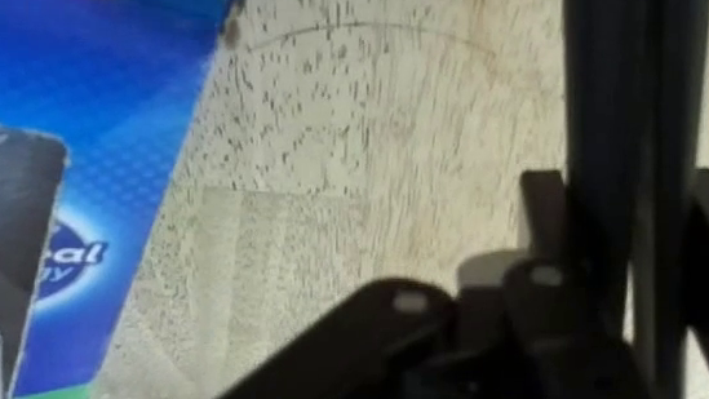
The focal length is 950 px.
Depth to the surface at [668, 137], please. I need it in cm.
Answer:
13.1 cm.
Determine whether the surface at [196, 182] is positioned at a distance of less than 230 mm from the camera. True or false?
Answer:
False.
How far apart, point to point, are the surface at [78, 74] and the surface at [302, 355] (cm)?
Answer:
7.6 cm.
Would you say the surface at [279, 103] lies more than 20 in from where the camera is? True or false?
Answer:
False.
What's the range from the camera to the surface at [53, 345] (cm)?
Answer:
22.8 cm.
